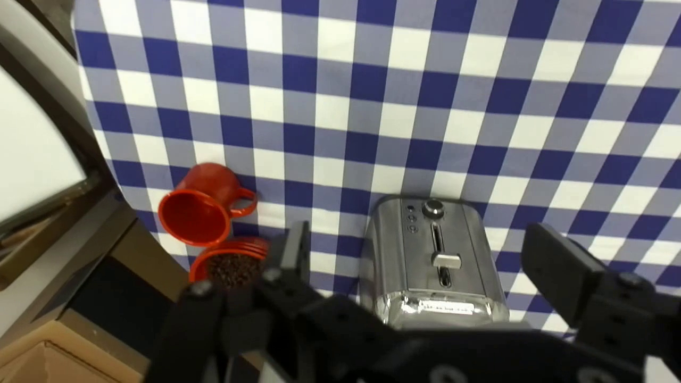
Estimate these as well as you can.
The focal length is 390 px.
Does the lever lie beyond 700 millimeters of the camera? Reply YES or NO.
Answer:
NO
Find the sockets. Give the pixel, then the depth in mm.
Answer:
I can't find the sockets in this picture.
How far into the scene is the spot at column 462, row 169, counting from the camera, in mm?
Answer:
About 507 millimeters.
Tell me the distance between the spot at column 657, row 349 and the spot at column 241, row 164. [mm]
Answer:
I get 487 millimeters.
